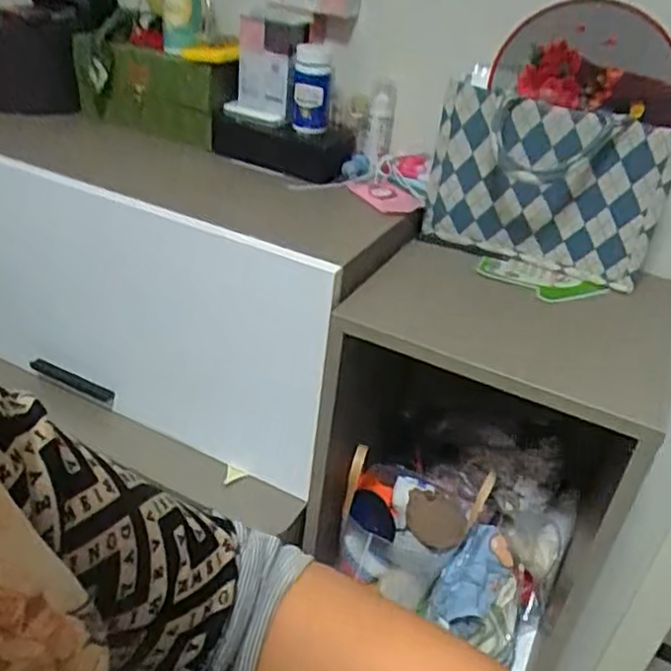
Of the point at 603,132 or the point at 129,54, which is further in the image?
the point at 129,54

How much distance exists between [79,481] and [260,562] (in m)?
0.121

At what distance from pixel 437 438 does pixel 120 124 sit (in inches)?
27.13

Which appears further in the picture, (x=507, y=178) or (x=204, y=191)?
(x=204, y=191)

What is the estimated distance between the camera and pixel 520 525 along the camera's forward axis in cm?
97.2

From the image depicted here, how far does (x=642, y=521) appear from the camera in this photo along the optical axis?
1.113m

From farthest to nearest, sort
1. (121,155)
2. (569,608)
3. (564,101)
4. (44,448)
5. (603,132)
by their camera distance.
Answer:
1. (121,155)
2. (569,608)
3. (564,101)
4. (603,132)
5. (44,448)

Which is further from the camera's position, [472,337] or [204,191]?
[204,191]

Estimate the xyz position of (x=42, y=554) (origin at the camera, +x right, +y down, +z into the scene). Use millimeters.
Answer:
(-109, 81, 252)

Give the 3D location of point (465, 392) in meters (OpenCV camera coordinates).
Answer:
(0.200, 0.088, 1.044)

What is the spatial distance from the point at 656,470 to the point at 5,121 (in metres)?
1.178

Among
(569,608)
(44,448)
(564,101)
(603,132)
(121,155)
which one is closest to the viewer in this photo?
(44,448)

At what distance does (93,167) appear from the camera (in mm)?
1091

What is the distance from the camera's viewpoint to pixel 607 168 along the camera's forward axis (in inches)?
30.66

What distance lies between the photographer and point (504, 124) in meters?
0.811

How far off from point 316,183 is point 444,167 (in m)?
0.182

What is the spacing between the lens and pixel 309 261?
28.74 inches

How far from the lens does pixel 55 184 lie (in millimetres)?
876

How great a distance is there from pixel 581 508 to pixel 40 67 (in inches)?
41.29

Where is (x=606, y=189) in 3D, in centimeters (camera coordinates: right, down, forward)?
(31.2, -16.7, 77.9)

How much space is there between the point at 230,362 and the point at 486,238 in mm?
376

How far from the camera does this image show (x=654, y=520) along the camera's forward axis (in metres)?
1.105

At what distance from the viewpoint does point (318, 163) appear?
973 mm
